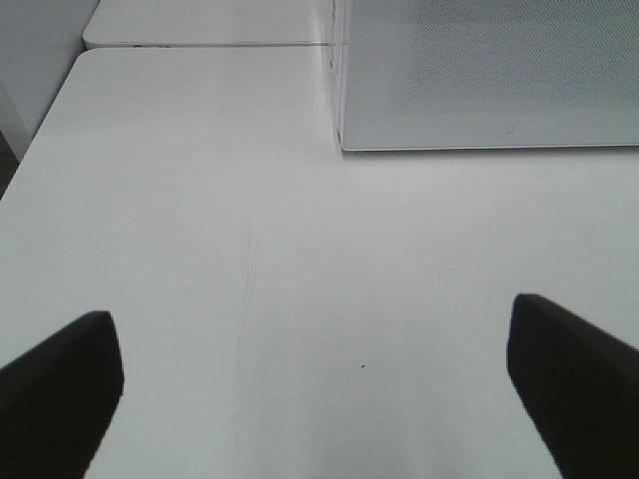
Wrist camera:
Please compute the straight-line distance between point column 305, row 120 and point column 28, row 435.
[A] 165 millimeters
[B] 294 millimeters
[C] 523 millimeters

C

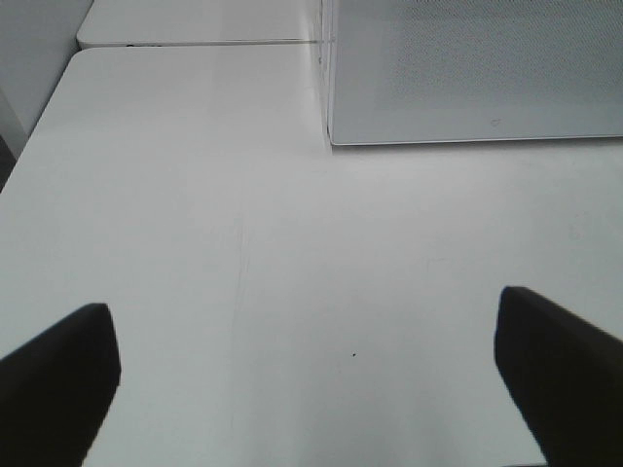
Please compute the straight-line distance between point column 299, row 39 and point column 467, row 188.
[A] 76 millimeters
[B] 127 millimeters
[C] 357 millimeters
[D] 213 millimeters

C

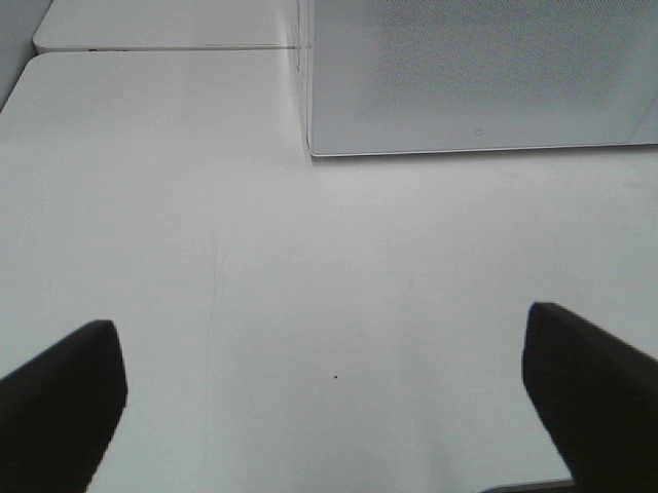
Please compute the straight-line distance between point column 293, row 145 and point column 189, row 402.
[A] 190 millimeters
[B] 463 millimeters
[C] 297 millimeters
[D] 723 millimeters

C

